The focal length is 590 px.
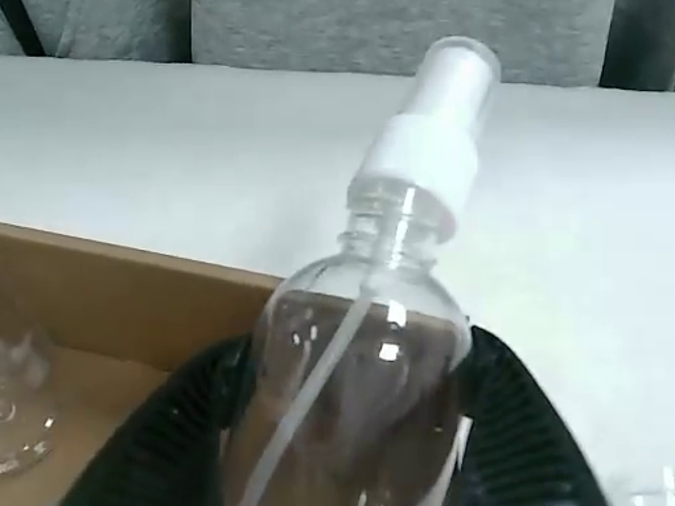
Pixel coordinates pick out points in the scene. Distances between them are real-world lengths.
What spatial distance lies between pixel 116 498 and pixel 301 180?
0.715ft

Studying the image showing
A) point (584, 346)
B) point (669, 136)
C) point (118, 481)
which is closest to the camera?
point (118, 481)

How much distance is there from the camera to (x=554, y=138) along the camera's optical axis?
295 mm

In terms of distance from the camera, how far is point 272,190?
284mm

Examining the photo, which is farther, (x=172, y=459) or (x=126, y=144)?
(x=126, y=144)

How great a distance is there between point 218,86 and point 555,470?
30.4 cm

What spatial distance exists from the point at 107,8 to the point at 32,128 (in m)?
0.082

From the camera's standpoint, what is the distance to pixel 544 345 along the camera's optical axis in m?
0.208

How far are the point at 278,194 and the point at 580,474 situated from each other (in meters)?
0.214

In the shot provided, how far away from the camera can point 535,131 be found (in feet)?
0.985

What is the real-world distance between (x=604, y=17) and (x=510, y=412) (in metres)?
0.271

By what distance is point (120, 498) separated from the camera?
0.084 metres

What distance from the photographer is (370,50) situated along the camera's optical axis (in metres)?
0.340

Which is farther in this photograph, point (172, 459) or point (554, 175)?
point (554, 175)

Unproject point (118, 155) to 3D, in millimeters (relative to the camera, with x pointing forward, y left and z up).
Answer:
(300, 108, 48)

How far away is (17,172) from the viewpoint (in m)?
0.296

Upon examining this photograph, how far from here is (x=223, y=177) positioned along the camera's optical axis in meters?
0.289

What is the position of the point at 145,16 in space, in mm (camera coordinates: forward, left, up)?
(350, 109, 135)

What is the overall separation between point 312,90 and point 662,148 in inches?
7.23

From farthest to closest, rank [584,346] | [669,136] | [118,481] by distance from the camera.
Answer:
1. [669,136]
2. [584,346]
3. [118,481]

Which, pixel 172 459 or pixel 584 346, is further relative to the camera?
pixel 584 346

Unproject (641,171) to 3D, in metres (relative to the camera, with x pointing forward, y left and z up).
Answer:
(0.274, -0.140, 0.038)

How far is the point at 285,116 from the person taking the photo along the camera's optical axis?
0.324 meters
